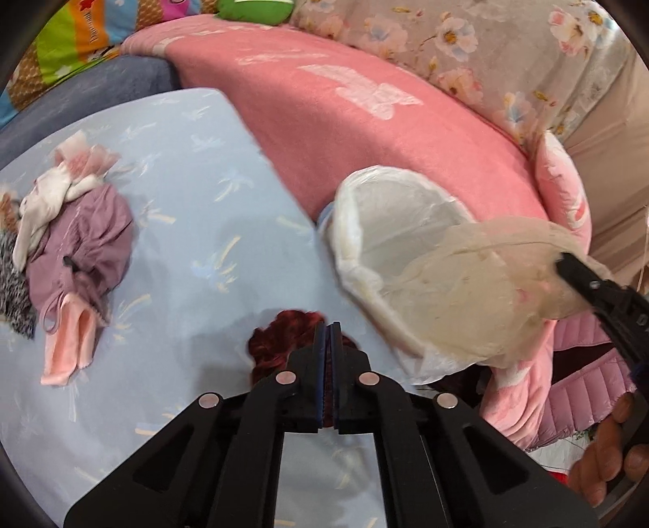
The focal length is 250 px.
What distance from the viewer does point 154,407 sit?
11.5 cm

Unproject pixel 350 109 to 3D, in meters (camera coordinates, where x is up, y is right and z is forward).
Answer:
(0.235, 0.031, 0.324)

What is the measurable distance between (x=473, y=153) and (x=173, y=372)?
1.911ft

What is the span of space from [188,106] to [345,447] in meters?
0.461

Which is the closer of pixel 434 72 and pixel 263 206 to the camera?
pixel 263 206

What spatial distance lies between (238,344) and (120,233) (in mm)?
129

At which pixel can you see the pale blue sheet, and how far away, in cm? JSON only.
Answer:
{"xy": [182, 195], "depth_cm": 20.4}

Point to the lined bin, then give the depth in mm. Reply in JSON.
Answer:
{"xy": [389, 227], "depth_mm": 385}

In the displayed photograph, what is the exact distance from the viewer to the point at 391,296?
20.0 centimetres

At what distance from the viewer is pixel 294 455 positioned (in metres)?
0.132

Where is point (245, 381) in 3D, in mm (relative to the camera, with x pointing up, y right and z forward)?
(-78, -57, 149)

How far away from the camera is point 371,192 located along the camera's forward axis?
314 millimetres

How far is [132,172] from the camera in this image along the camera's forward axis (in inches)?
7.65

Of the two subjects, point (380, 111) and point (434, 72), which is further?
point (434, 72)

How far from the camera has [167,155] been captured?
0.221 metres

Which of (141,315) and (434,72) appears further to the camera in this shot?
(434,72)

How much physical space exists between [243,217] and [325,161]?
217mm

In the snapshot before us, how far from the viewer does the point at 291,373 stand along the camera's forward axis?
0.079 m

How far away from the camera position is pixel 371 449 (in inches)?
5.81
